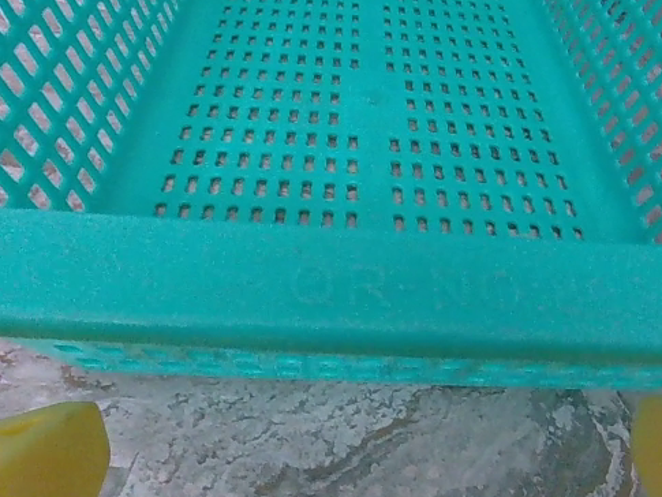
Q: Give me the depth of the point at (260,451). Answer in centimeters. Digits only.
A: 15.3
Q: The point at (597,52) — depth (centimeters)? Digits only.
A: 23.7
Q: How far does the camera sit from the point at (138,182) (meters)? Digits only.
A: 0.211
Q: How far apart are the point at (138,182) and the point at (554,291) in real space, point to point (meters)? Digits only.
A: 0.180
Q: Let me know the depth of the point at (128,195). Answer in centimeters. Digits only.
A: 20.6
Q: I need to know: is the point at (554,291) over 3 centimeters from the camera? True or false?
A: True
